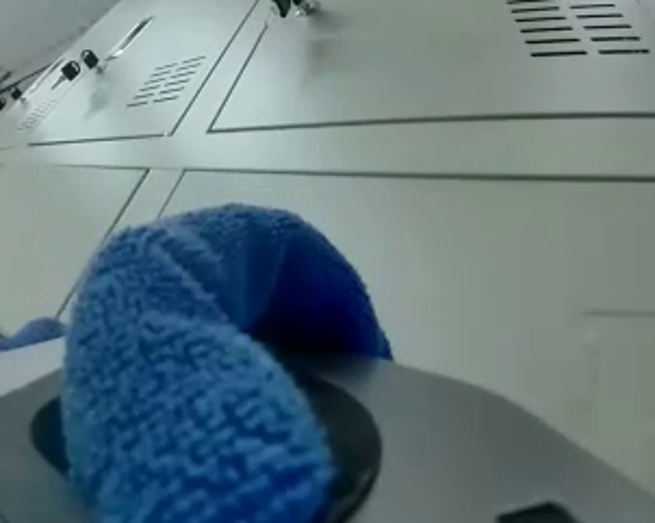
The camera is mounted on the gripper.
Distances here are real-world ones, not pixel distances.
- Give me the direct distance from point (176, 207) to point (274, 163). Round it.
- 2in.
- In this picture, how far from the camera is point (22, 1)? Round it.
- 62in.
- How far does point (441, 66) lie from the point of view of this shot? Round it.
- 6in.
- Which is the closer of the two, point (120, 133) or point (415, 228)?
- Point (415, 228).
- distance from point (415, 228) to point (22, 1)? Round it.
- 162in.
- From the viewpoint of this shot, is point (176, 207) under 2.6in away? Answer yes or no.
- No.
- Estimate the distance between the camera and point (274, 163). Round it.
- 6in.
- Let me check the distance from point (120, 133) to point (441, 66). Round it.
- 9in.
